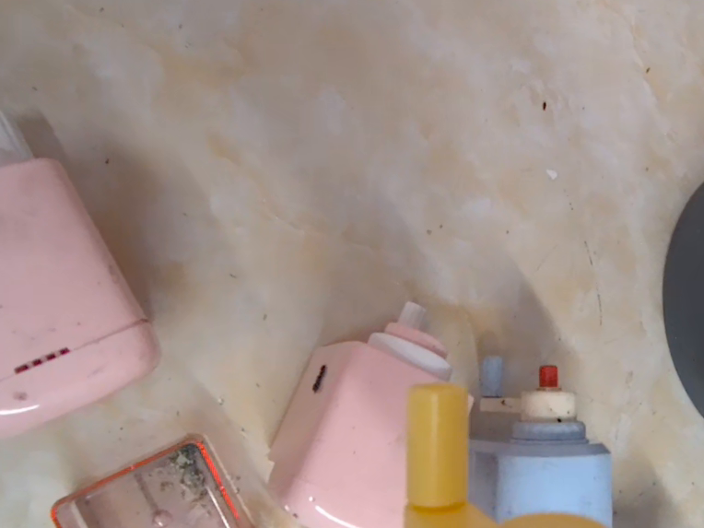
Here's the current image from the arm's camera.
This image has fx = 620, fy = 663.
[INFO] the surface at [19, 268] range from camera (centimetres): 21
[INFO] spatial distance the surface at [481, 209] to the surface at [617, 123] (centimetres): 11
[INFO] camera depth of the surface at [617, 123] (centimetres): 37
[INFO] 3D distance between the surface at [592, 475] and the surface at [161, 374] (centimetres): 18
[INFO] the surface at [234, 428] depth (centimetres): 29
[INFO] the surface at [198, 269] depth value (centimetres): 30
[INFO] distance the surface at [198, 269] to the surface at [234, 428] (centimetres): 7
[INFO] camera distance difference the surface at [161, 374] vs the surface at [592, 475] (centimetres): 6
